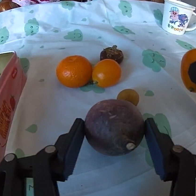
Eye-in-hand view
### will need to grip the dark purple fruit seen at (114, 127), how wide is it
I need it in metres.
0.046

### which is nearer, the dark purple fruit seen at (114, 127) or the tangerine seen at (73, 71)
dark purple fruit

